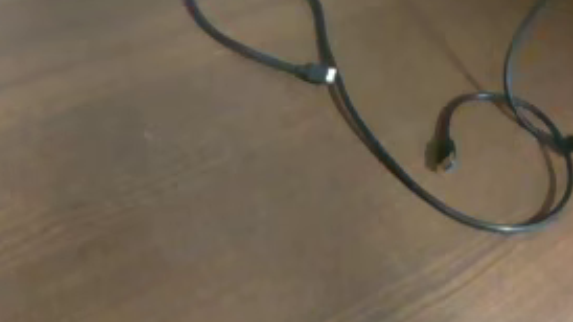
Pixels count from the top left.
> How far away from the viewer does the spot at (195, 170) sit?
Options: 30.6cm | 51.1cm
51.1cm
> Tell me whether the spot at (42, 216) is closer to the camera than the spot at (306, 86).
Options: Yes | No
Yes
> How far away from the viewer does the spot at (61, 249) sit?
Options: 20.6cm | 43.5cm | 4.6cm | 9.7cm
43.5cm
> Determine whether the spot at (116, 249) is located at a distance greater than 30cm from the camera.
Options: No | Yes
Yes
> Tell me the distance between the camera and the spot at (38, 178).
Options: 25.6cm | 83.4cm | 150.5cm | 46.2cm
46.2cm
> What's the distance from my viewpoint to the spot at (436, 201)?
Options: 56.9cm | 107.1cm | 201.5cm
56.9cm
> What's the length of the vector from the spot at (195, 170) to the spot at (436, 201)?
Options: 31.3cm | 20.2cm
20.2cm
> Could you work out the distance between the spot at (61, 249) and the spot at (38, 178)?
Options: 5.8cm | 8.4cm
5.8cm
